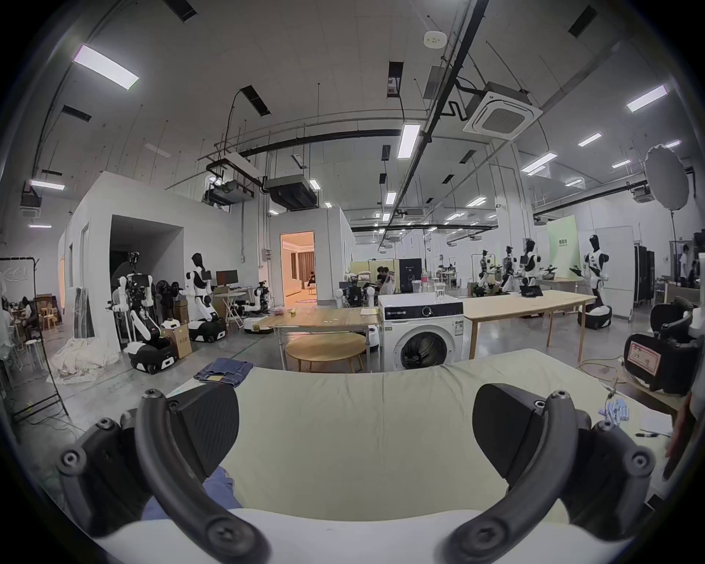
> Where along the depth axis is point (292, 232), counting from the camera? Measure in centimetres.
643.5 centimetres.
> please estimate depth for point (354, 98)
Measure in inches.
146.6 inches.
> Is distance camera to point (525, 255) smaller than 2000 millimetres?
Nope.
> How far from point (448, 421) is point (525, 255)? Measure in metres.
4.351 metres.
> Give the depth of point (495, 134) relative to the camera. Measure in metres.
2.360 metres.
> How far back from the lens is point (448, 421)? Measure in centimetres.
56.4 centimetres.
